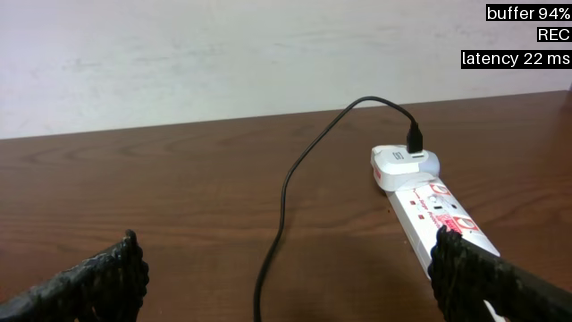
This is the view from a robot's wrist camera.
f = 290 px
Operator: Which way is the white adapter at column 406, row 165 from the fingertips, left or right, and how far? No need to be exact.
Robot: 138 mm right
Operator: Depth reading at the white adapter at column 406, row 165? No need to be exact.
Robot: 328 mm
